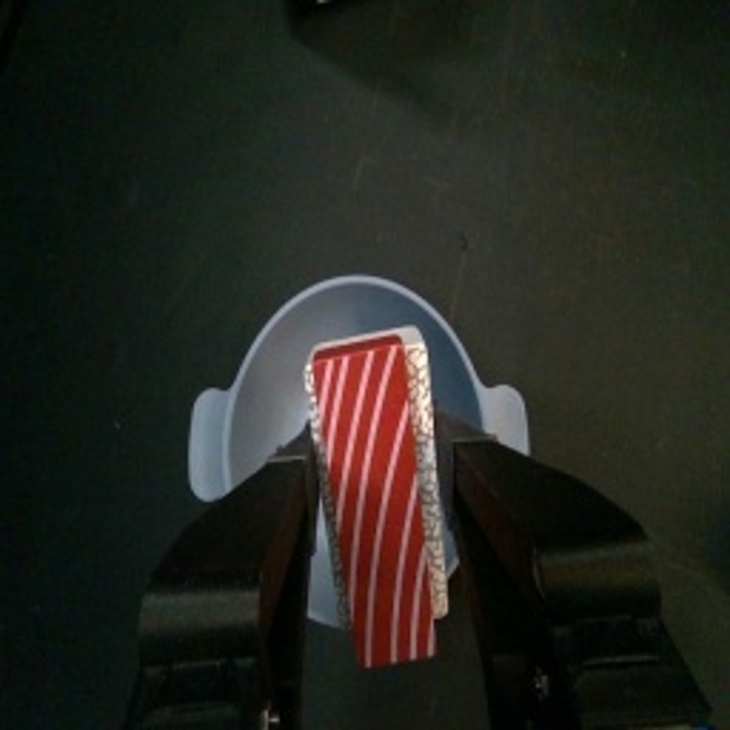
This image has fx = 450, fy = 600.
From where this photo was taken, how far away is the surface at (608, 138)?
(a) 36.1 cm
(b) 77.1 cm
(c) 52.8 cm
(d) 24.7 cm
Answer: d
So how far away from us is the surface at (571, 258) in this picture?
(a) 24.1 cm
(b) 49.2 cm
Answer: a
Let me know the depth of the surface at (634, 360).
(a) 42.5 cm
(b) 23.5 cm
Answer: b
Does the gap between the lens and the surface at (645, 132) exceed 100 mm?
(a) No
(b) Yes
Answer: b
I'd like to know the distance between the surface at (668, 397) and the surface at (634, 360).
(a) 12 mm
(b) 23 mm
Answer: b
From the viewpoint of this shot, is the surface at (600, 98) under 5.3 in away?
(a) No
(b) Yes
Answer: a
